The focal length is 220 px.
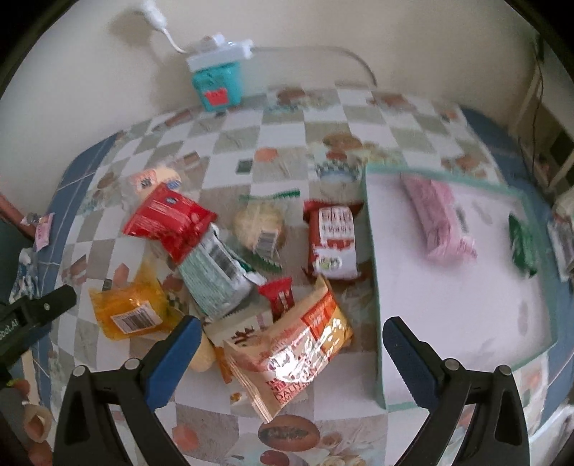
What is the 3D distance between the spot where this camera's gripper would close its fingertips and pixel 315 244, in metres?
0.072

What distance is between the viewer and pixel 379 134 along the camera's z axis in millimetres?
271

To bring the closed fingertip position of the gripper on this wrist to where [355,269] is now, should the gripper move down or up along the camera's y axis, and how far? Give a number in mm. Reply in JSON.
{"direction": "up", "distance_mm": 23}

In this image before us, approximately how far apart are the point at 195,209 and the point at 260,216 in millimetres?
73

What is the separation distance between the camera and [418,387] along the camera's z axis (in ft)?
0.209

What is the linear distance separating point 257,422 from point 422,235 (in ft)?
0.792

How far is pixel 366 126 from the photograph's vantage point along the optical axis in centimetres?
28.0

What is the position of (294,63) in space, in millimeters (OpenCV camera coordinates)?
(7, -364, 309)

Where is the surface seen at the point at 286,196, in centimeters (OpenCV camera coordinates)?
(-0.5, -5.6, 21.6)

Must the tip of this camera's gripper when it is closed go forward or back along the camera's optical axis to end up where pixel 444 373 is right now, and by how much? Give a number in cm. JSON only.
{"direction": "back", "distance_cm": 7.3}

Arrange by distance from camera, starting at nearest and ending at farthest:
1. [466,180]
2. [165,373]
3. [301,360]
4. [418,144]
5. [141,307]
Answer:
[165,373], [301,360], [141,307], [466,180], [418,144]

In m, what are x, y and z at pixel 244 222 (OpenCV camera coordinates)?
(-0.044, -0.029, 0.203)

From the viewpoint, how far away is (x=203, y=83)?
0.885 ft

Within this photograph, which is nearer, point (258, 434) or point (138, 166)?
point (258, 434)

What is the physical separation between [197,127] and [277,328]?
0.361 metres

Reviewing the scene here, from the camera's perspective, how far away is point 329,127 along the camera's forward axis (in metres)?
0.282

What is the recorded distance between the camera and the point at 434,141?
264 millimetres

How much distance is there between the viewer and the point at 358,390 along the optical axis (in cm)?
15.4

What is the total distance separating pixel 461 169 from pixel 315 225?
0.844 ft

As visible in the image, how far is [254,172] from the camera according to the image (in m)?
0.254

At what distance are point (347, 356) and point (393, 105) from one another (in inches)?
16.00

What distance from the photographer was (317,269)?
17.4cm

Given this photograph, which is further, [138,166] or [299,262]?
[138,166]

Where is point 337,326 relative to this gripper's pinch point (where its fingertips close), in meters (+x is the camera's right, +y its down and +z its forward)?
(0.032, 0.016, 0.021)

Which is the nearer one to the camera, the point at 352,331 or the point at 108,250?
the point at 352,331

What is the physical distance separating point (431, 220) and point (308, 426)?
0.218 m

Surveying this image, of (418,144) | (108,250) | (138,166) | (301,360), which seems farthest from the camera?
(138,166)
